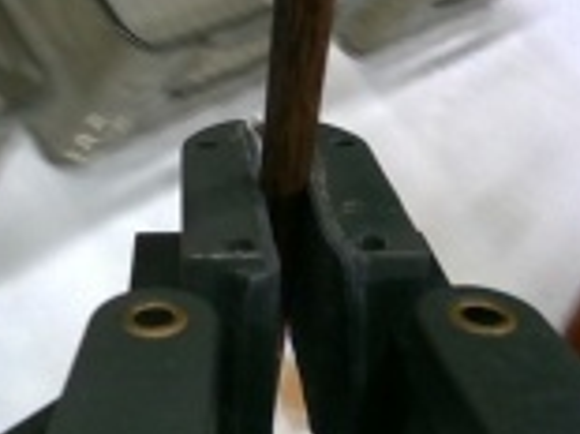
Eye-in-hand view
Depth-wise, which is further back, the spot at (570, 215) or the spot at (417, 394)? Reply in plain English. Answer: Looks like the spot at (570, 215).
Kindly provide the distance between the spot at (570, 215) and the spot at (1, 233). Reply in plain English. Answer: Best guess: 302 millimetres.
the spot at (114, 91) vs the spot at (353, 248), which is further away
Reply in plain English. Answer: The farther one is the spot at (114, 91).
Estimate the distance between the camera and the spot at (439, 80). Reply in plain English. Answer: Estimated at 439 millimetres.
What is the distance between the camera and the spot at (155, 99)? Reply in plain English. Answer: It's roughly 279 millimetres from the lens.
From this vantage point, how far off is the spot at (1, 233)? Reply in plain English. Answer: The spot at (1, 233) sits about 265 millimetres away.
